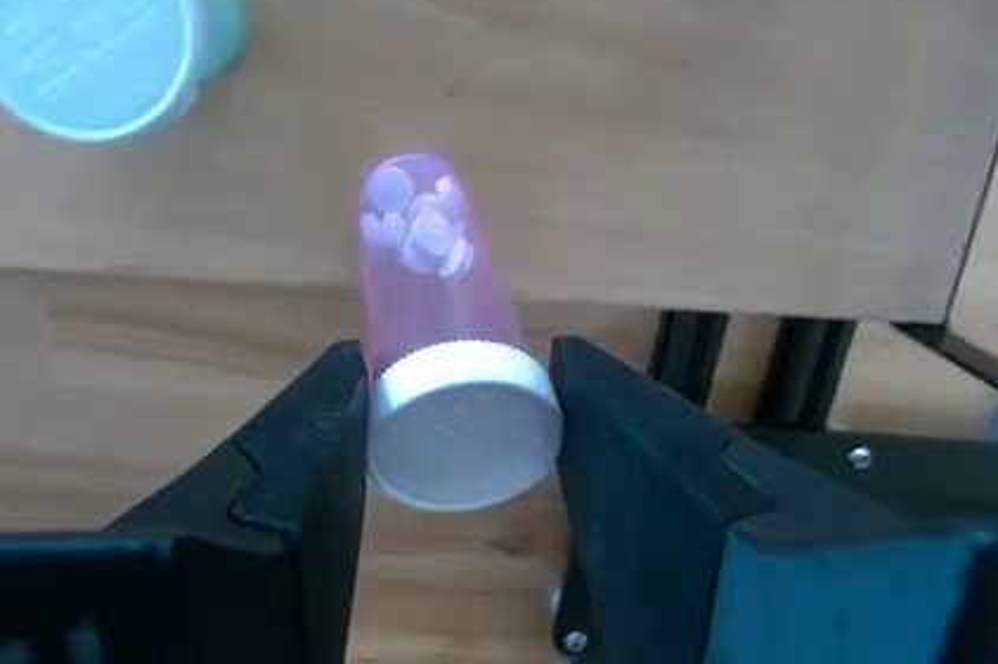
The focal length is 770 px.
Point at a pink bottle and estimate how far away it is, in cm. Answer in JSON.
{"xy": [464, 431], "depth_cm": 9.4}
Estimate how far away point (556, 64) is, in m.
0.153
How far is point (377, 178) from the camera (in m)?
0.148
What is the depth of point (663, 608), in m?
0.071
